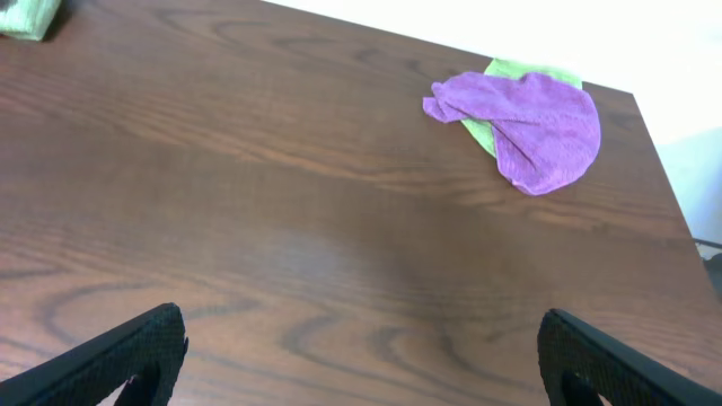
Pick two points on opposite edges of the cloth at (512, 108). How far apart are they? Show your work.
True size ≈ 23.6 cm
Opposite edges: (469, 72), (585, 169)
Size in the image = √((585 − 469)² + (169 − 72)²) = 151 px
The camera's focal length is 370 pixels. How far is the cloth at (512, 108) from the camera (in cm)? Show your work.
Depth = focal length × true size ÷ size in the image = 370 × 23.6 ÷ 151 = 57.8 cm
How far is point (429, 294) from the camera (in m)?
0.429
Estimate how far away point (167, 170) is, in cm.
44.7
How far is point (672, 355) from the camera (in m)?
0.448
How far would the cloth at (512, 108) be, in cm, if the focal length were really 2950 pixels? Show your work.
Depth = focal length × true size ÷ size in the image = 2950 × 23.6 ÷ 151 = 461.1 cm
